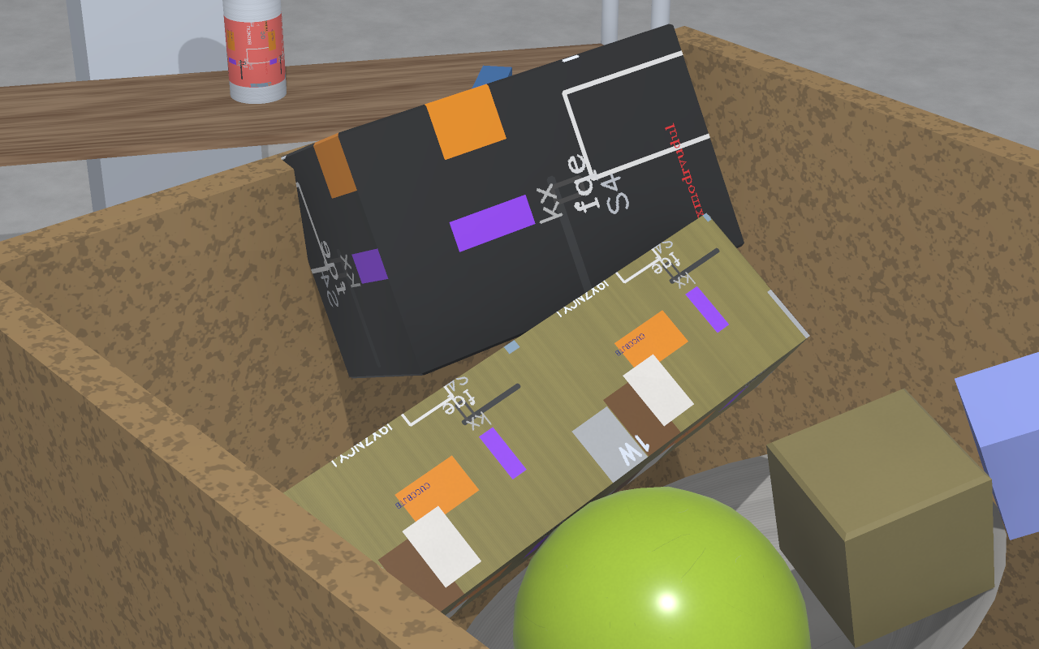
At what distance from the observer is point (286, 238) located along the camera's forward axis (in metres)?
0.538

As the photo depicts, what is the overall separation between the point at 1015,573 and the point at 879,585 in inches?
6.24

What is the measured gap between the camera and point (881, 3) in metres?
3.246

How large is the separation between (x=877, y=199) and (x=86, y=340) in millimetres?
264

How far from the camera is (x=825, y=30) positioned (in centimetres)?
311.4

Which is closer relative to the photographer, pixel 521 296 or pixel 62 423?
pixel 62 423

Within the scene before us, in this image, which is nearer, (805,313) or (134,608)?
(134,608)

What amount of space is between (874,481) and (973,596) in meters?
0.053

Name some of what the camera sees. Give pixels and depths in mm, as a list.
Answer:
- cube (882, 516): 443 mm

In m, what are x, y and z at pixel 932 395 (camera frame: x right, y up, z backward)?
(0.142, -0.024, -0.595)

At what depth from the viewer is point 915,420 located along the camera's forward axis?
0.468 meters

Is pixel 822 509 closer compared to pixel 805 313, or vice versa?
pixel 822 509

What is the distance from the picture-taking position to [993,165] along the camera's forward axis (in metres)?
0.544

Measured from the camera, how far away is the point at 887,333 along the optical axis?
23.67 inches

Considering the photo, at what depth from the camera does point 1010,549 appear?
23.24 inches

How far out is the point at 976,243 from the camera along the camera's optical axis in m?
0.560

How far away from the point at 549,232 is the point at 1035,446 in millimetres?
152

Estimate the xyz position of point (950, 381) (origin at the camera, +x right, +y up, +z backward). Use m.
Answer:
(0.146, -0.019, -0.587)
